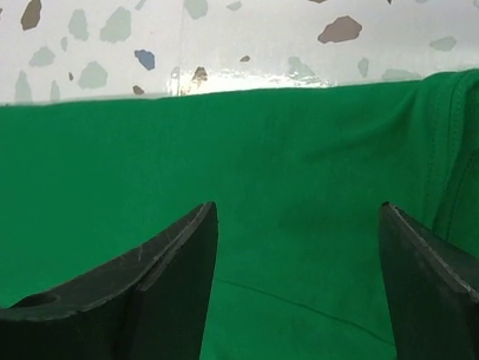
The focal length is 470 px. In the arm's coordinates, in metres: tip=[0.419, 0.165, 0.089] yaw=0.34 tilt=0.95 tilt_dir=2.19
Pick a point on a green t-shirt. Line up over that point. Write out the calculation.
Green t-shirt: at (35, 194)
Where the gripper would land: (349, 202)
Offset right in the image ≈ -0.195 m
Offset up in the image ≈ -0.001 m
Image right, in the arm's axes = (cos(yaw), sin(yaw)) = (cos(0.34), sin(0.34)) = (0.943, 0.333)
Image up, in the arm's axes = (-sin(yaw), cos(yaw)) = (-0.333, 0.943)
Move = offset right · image right + offset up · image up = -0.195 · (0.943, 0.333) + (-0.001) · (-0.333, 0.943) = (-0.184, -0.066) m
New position = tip + move = (0.419, 0.165) + (-0.184, -0.066) = (0.235, 0.099) m
Length of the move = √((-0.184)² + (-0.066)²) = 0.195 m
Lined up before the move (within 0.02 m)? 0.195 ≥ 0.02, so no
